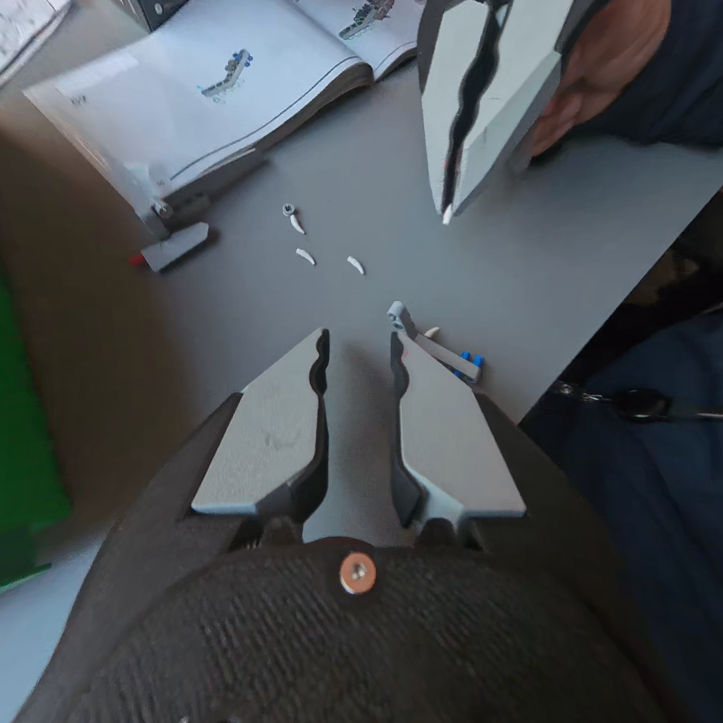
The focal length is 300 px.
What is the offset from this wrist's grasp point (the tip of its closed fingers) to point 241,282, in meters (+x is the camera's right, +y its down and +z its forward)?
(-0.069, -0.031, 0.023)

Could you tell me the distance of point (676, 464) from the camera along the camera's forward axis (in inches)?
8.32

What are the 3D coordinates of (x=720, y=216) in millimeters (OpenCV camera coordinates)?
(403, -162, 340)

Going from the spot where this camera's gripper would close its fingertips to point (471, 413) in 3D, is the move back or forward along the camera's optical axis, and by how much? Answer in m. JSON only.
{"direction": "back", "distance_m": 0.066}

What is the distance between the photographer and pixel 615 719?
37 millimetres

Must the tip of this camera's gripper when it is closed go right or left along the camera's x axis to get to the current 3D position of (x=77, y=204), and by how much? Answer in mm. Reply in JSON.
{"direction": "left", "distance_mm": 165}

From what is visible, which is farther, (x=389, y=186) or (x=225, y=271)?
(x=389, y=186)

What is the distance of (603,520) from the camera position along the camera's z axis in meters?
0.234

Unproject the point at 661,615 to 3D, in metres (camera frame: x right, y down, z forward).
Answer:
(0.194, 0.165, 0.197)

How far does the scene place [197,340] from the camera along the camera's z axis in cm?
16.3

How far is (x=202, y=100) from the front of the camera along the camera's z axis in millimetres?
201

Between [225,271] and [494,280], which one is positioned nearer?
[225,271]

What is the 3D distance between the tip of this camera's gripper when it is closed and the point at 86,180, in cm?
19.1

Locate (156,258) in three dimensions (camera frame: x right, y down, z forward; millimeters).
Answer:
(-112, -56, 166)

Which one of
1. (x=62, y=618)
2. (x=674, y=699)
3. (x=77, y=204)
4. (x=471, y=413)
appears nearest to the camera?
(x=674, y=699)

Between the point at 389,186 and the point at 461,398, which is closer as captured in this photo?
the point at 461,398

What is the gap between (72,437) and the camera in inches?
5.62

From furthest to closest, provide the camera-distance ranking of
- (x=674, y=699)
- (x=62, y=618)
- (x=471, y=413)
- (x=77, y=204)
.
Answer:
(x=77, y=204)
(x=62, y=618)
(x=471, y=413)
(x=674, y=699)

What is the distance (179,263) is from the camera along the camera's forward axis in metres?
0.174

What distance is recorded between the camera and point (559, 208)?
0.220 meters

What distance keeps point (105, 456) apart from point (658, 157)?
0.431 metres

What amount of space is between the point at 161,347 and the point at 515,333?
0.665 ft

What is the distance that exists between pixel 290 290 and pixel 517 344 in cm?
14.1

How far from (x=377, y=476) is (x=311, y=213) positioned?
0.163 metres

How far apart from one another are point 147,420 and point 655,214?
36.5cm

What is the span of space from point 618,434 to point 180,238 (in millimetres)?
345

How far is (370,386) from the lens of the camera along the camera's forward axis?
167mm
